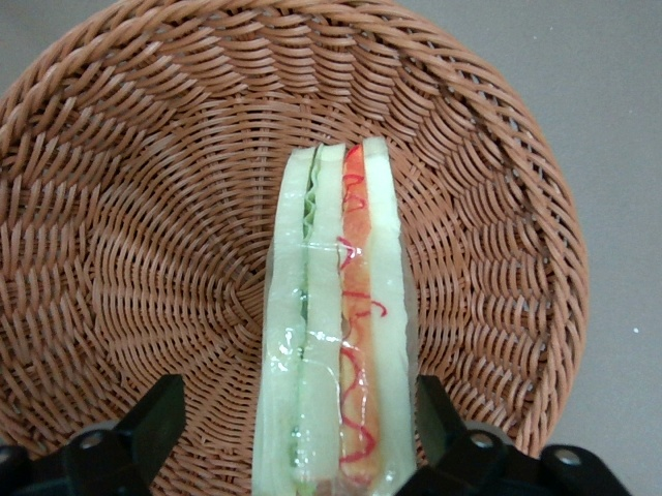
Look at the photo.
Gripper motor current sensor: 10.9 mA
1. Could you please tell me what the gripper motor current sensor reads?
The gripper motor current sensor reads 10.9 mA.
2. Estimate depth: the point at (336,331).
133mm
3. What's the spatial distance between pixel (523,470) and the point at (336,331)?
64mm
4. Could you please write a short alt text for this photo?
A plastic-wrapped sandwich lies in a round brown wicker basket, with black gripper fingers on either side.
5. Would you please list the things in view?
Wrapped sandwich, wicker basket, black gripper fingers, grey surface
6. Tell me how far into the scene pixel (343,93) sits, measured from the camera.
197mm
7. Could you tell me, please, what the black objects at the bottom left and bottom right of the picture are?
Gripper fingers
